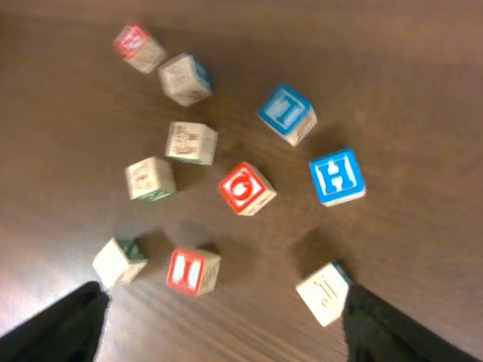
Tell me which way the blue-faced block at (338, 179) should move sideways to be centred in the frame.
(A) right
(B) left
(B) left
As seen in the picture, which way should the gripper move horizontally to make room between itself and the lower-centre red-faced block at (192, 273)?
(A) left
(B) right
(B) right
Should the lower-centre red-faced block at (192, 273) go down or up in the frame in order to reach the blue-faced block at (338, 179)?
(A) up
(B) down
(A) up
